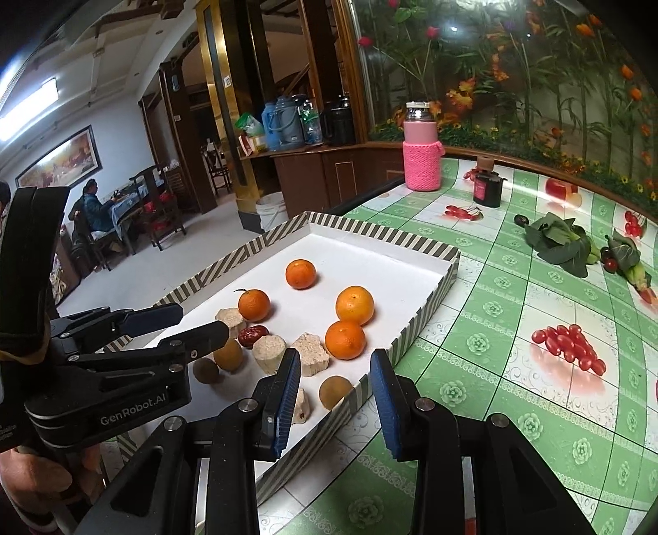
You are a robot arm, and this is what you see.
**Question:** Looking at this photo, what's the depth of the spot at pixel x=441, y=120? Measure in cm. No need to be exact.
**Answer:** Maybe 94 centimeters.

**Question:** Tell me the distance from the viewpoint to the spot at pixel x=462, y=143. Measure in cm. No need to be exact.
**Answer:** About 95 centimeters from the camera.

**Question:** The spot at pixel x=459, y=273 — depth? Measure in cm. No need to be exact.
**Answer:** 26 centimeters or so.

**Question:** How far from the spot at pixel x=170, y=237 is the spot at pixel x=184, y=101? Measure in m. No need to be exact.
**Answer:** Around 1.99 meters.

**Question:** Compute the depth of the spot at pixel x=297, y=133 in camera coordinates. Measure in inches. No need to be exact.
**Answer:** Around 53 inches.

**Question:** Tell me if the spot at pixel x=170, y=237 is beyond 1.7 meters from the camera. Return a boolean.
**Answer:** true

